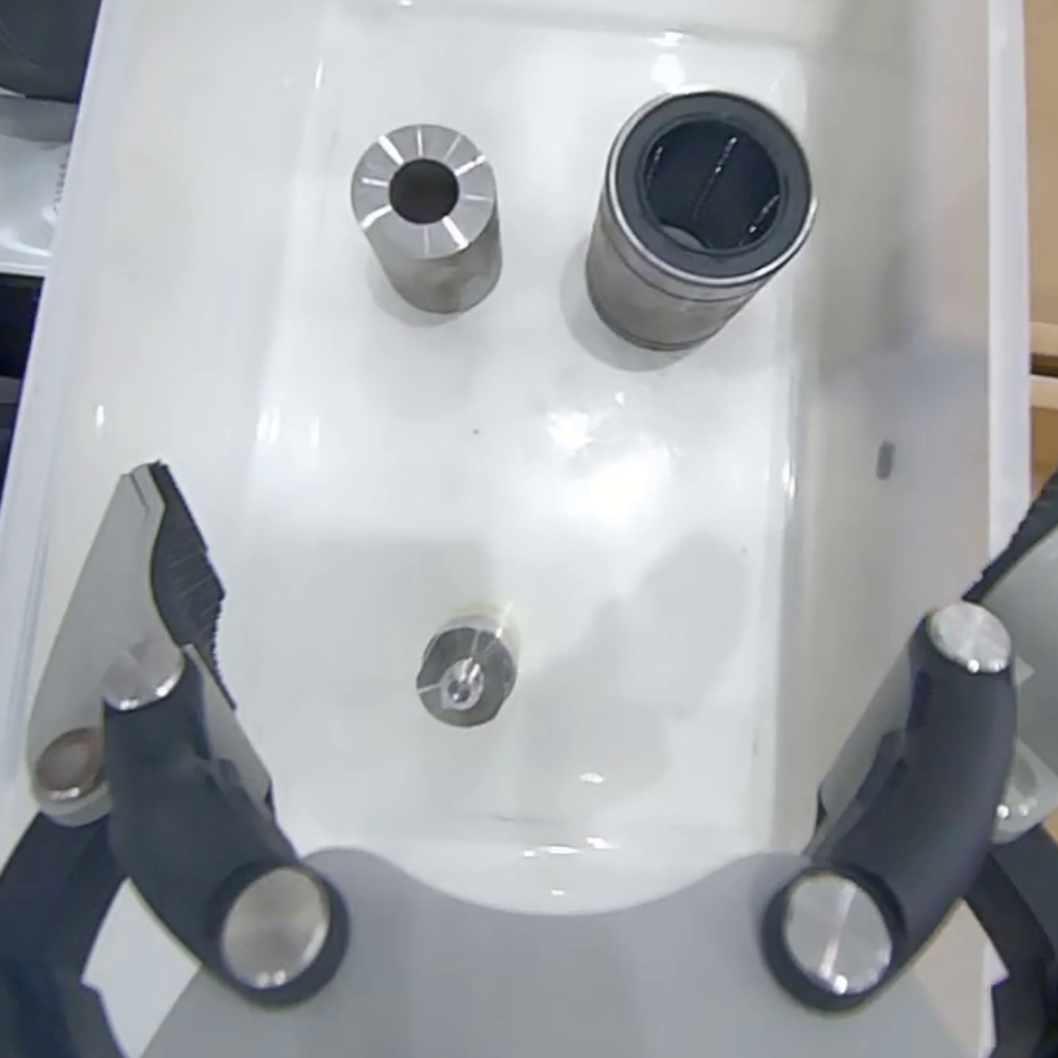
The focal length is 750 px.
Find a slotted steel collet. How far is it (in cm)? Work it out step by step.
Position in the image: (428, 228)
Edge pixels: (360, 226), (497, 213)
Span in pixels = √((497 − 360)² + (226 − 213)²) = 138 px
Real span ≈ 3.5 cm
Depth = focal length × real span / span in pixels = 750 × 3.5 / 138 = 19.0 cm
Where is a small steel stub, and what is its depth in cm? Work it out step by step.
Position in the image: (471, 674)
Edge pixels: (450, 723), (486, 616)
Span in pixels = √((486 − 450)² + (723 − 616)²) = 113 px
Real span ≈ 2.6 cm
Depth = focal length × real span / span in pixels = 750 × 2.6 / 113 = 17.3 cm
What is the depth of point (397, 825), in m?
0.22
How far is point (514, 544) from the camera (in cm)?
23.4
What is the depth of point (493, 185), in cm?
19.5
